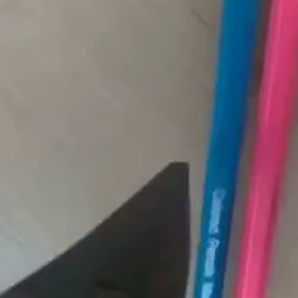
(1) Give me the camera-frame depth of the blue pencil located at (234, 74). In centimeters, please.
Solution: 9.9 centimeters.
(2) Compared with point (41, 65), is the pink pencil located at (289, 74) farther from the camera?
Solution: No
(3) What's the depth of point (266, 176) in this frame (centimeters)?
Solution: The depth is 10.6 centimeters.
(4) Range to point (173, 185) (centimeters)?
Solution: Its depth is about 9.1 centimeters.
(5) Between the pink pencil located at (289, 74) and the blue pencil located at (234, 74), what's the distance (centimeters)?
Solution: Roughly 1.1 centimeters.
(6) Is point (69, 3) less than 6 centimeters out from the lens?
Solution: No
